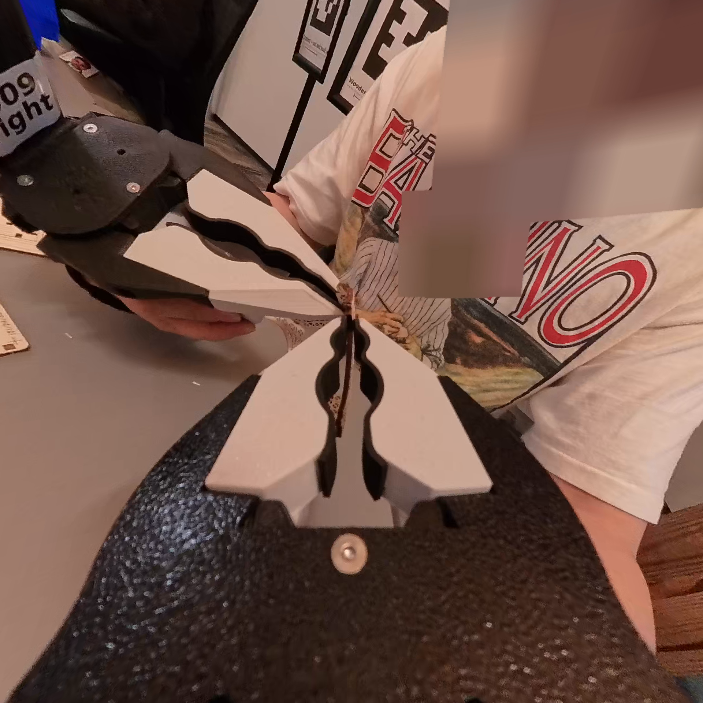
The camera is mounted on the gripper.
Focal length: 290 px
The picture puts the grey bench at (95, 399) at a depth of 7.1 inches.
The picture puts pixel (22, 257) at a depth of 8.5 inches.
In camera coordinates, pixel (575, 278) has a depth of 10.5 inches.
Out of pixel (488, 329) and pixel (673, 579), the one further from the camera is pixel (673, 579).
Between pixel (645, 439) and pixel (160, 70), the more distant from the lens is pixel (160, 70).
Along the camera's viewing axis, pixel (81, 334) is 7.9 inches out.
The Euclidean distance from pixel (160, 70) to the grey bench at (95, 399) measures 36.7 inches.
